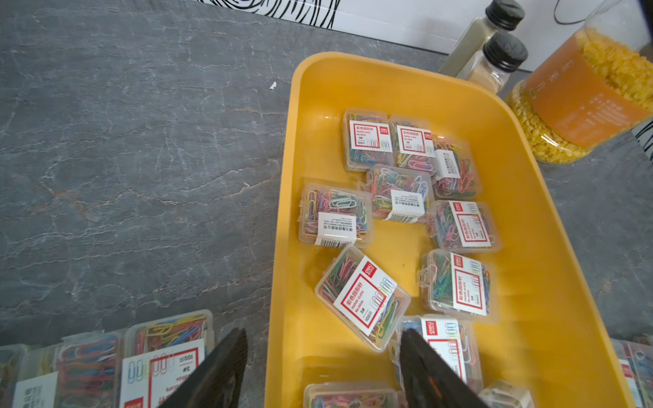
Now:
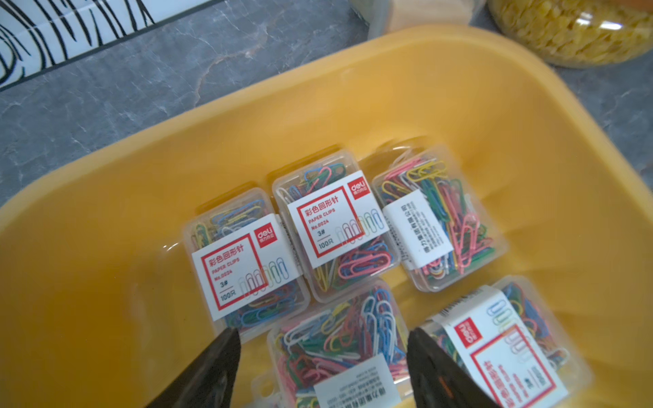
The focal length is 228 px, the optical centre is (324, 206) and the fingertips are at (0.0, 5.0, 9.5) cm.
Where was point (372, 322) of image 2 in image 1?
[417, 185]
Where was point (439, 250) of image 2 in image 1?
[454, 175]
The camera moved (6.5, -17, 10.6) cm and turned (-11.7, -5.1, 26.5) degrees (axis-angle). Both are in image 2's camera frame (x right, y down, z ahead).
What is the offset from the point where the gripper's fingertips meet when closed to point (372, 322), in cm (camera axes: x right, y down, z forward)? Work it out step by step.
Match in image 1: (417, 185)
Lens distortion: small
Without the rotation = (417, 185) rotated by (11.7, 5.1, -26.5) degrees = (415, 87)
Disparity in y = 87 − 322 = -235 px
Pixels from centre = 87 − 206 = -119 px
Depth = (focal length × move down − pixels from centre × move ahead) ÷ disparity = (228 × (-17) − (-119) × 10.6) ÷ (-235) = (-3876 − (-1261.4)) ÷ (-235) = -2614.6 ÷ (-235) = 11.1 cm
Right of the camera ≈ 2.3 cm
Down from the camera ≈ 5.3 cm
From the fingertips = (right, down, depth) − fingertips = (2.3, 5.3, 11.1) − (0.0, 5.0, 9.5) = (2.3, 0.3, 1.6) cm
Is that point where the fingertips would close? maybe
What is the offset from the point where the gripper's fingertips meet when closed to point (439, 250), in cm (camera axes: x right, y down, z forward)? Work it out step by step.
Match in image 1: (454, 175)
Lens distortion: small
Without the rotation = (454, 175) rotated by (11.7, 5.1, -26.5) degrees = (450, 55)
Disparity in y = 55 − 250 = -195 px
Pixels from centre = 55 − 206 = -151 px
Depth = (focal length × move down − pixels from centre × move ahead) ÷ disparity = (228 × (-17) − (-151) × 10.6) ÷ (-195) = (-3876 − (-1600.6)) ÷ (-195) = -2275.4 ÷ (-195) = 11.7 cm
Right of the camera ≈ 5.9 cm
Down from the camera ≈ 2.1 cm
From the fingertips = (right, down, depth) − fingertips = (5.9, 2.1, 11.7) − (0.0, 5.0, 9.5) = (5.9, -2.9, 2.2) cm
Is that point where the fingertips would close? no
